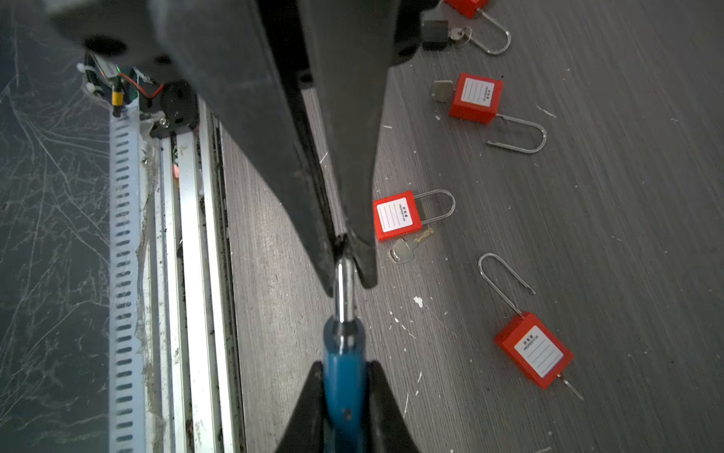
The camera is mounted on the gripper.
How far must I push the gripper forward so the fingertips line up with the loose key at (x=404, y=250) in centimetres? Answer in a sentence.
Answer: Along the gripper's pointing direction, the loose key at (x=404, y=250) lies ahead of the fingertips by 16.5cm.
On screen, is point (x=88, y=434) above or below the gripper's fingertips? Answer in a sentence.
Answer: In the shot, point (x=88, y=434) is below the gripper's fingertips.
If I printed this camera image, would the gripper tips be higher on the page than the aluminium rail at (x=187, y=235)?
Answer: No.
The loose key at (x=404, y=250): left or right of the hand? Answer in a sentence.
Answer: In this image, the loose key at (x=404, y=250) sits on the gripper's right.
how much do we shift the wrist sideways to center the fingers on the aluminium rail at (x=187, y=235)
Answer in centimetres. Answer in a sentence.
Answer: Compared with the fingertips, the aluminium rail at (x=187, y=235) sits off to the side by 17.8cm to the left.
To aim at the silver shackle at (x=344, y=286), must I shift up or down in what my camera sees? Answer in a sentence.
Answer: In the wrist camera image, pointing straight at the silver shackle at (x=344, y=286) requires the gripper to move up.
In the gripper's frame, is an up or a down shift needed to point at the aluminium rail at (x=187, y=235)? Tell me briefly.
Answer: Go down.
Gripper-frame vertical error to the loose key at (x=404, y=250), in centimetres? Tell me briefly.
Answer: You'd move 5.1cm down.
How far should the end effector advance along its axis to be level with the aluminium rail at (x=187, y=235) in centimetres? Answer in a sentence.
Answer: Along the gripper's pointing direction, the aluminium rail at (x=187, y=235) lies ahead of the fingertips by 19.7cm.
